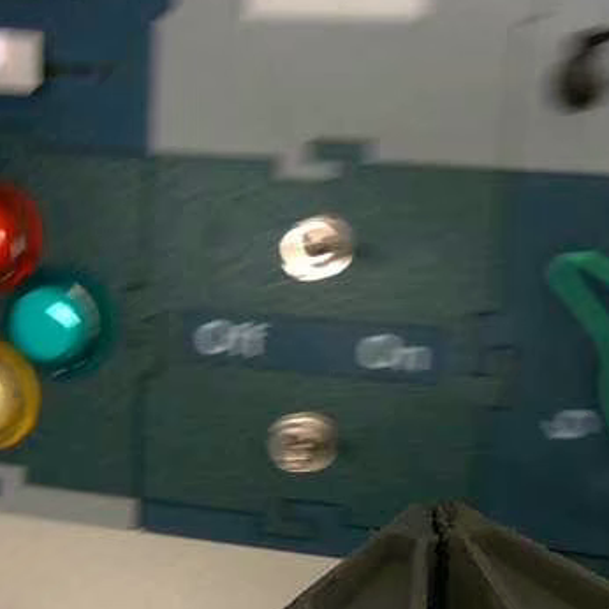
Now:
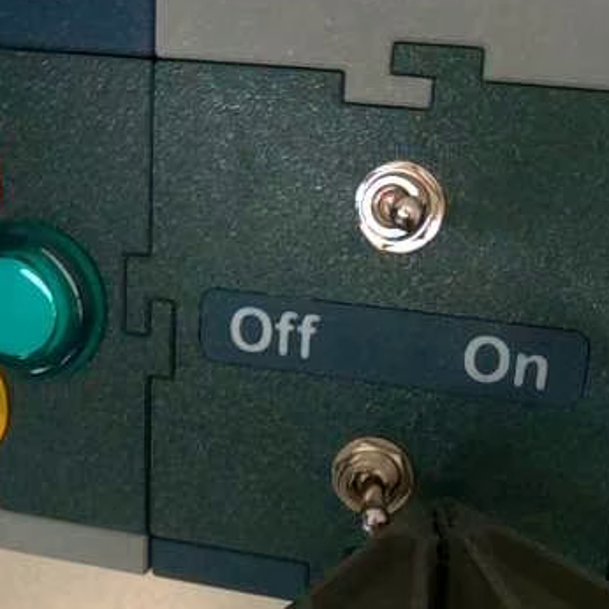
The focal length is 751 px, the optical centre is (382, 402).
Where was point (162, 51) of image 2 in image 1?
[155, 149]
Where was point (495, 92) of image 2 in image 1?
[379, 169]
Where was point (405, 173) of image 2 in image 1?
[320, 224]
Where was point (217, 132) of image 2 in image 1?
[192, 201]
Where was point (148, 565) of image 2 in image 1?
[138, 523]
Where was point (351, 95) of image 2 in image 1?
[282, 174]
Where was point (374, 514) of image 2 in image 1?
[304, 468]
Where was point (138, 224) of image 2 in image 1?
[137, 265]
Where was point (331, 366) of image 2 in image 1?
[272, 362]
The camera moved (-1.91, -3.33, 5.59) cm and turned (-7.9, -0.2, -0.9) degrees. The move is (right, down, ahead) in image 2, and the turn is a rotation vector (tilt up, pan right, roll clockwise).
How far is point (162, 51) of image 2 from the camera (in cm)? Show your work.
Match in image 1: (155, 149)
Lens distortion: small
Corrected for the turn = (155, 149) rotated by (7.9, 0.2, 0.9) degrees = (150, 24)
Shift in y = 24 - 51 = -27 px
Pixels from centre = 24 - 402 = -378 px
Depth = (focal length × move down - pixels from centre × move ahead) / shift = (751 × (-3.33) - (-378) × 5.59) / (-27) = (-2500.83 - (-2113.02)) / (-27) = -387.81 / (-27) = 14.4 cm
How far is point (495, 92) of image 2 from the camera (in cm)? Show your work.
Match in image 1: (379, 169)
Lens distortion: small
Corrected for the turn = (379, 169) rotated by (7.9, 0.2, 0.9) degrees = (386, 50)
Shift in x = 386 - 495 = -109 px
Pixels from centre = 386 - 382 = 4 px
Depth = (focal length × move right - pixels from centre × move ahead) / shift = (751 × (-1.91) - 4 × 5.59) / (-109) = (-1434.41 - 22.36) / (-109) = -1456.77 / (-109) = 13.4 cm
